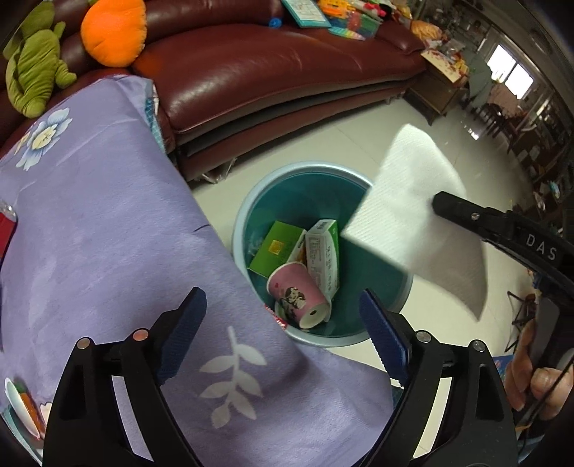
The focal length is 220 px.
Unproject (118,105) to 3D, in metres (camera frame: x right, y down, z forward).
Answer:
(-0.233, -0.185, 0.212)

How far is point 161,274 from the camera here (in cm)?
14.3

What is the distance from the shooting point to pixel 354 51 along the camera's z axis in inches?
25.55

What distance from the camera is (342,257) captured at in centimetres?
41.7

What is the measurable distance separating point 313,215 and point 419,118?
64.95 inches

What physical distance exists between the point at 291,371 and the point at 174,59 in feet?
2.317

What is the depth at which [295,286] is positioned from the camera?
29.6 cm

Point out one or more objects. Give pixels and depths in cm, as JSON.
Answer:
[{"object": "white-and-green box", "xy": [323, 252], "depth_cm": 34.4}, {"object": "cloth-covered table", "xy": [108, 234], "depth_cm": 14.4}, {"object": "teal waste bin", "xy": [248, 216], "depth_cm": 25.0}, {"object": "pink paper cup", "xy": [298, 295], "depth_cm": 28.8}, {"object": "dark red leather sofa", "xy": [269, 72], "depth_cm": 45.1}, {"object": "green box", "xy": [276, 248], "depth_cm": 35.7}]

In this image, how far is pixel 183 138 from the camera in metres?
0.428

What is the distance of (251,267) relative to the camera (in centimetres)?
35.9

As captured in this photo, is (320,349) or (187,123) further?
(187,123)

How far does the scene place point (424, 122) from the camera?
131.8 cm

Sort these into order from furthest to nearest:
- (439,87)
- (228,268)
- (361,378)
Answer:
(439,87)
(361,378)
(228,268)

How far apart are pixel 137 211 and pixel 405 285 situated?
304 millimetres

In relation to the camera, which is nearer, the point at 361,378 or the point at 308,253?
the point at 361,378

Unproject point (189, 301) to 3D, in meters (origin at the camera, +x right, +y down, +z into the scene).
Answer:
(-0.043, 0.032, 0.095)

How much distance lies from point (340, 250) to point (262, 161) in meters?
0.564

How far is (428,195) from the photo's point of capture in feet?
0.491
